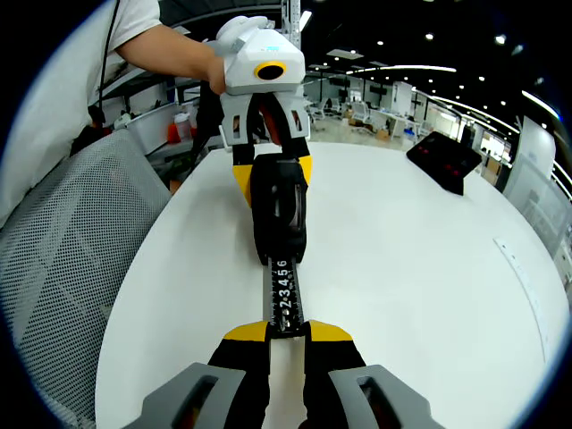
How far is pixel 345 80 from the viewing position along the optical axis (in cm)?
413.7

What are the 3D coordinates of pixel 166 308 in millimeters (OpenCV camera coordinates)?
(-111, 74, 135)

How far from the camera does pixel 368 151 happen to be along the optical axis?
18.37 inches

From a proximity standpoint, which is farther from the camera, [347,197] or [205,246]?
[347,197]

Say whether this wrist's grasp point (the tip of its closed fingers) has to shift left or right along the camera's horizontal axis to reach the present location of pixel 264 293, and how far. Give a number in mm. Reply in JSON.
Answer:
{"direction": "left", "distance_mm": 24}

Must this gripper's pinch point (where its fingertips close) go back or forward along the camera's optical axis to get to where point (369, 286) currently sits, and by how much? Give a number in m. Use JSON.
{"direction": "forward", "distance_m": 0.032}

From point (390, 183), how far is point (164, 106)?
4.337 feet

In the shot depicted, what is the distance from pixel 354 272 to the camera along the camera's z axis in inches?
6.71

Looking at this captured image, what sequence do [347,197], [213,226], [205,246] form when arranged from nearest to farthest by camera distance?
[205,246] → [213,226] → [347,197]

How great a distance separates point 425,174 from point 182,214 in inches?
20.65

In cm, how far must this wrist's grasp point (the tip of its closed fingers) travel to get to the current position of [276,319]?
1.5

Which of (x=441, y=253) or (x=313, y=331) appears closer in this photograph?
(x=313, y=331)

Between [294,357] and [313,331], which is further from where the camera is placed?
[294,357]

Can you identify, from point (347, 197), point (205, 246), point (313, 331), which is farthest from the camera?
point (347, 197)

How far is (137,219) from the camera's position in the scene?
0.220 meters

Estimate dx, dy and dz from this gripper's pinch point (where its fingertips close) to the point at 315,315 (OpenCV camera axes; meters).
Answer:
(0.018, 0.008, 0.013)

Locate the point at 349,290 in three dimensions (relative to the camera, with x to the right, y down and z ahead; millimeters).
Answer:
(53, 55, 156)

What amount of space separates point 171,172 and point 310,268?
1.300 metres

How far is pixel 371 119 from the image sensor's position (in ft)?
11.974

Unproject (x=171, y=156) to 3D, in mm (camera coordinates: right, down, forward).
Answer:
(-735, -443, 960)

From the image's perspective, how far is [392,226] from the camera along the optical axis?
0.220 meters

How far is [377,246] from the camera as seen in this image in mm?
194

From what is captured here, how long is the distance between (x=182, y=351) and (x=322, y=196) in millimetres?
257

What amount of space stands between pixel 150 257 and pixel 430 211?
1.336ft

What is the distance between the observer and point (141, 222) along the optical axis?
22.8 cm

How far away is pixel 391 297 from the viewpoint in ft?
0.478

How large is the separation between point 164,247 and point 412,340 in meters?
0.275
